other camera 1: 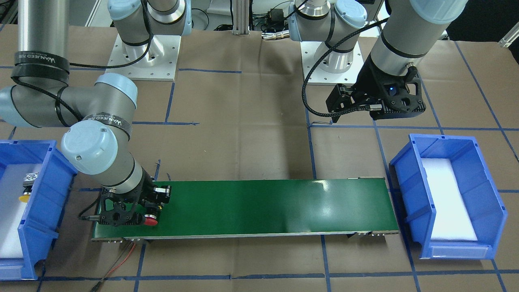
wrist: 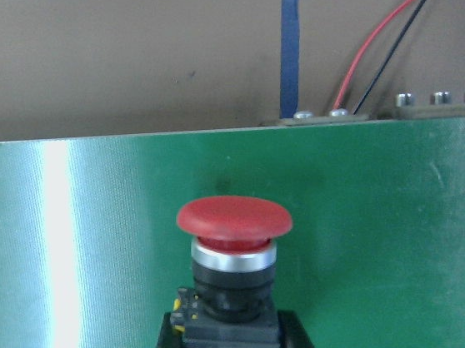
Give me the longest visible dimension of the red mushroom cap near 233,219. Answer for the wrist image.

I'd guess 4.1 cm.

